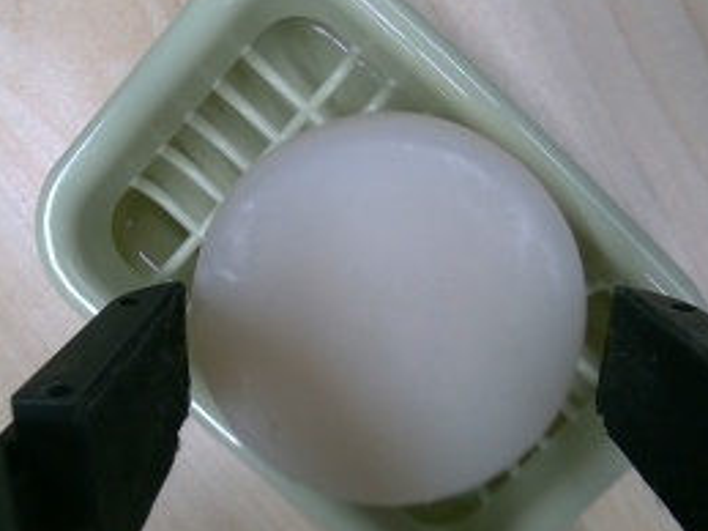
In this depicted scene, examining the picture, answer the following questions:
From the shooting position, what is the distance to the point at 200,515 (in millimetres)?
153

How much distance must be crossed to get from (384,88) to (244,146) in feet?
0.109

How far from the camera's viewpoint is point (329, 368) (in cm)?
9.2

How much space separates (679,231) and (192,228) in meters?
0.112

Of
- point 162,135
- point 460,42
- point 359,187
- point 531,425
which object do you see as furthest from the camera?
point 460,42

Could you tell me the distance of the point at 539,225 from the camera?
0.086 meters

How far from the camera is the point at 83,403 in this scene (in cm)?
6.2

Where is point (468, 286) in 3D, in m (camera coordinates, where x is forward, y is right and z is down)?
(0.088, 0.017, 0.003)

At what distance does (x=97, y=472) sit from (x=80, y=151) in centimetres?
6.4

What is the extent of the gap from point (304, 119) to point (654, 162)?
0.264 ft

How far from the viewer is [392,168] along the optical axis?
0.074 meters

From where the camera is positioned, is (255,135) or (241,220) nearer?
(241,220)

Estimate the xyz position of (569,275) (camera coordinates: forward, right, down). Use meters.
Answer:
(0.085, 0.031, 0.001)

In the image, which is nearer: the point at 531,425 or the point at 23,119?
the point at 531,425

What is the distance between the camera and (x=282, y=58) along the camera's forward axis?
13.0 centimetres

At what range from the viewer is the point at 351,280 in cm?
7.4

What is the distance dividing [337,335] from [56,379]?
4.0 centimetres

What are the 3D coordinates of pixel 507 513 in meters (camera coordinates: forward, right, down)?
(0.124, 0.032, 0.052)

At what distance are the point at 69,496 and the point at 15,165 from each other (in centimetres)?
10.4

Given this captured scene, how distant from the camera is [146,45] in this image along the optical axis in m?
0.136

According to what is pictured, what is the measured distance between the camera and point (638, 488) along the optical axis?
0.493ft

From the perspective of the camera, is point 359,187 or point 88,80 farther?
point 88,80

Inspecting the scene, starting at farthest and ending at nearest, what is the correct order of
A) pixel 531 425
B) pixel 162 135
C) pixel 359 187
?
pixel 162 135
pixel 531 425
pixel 359 187
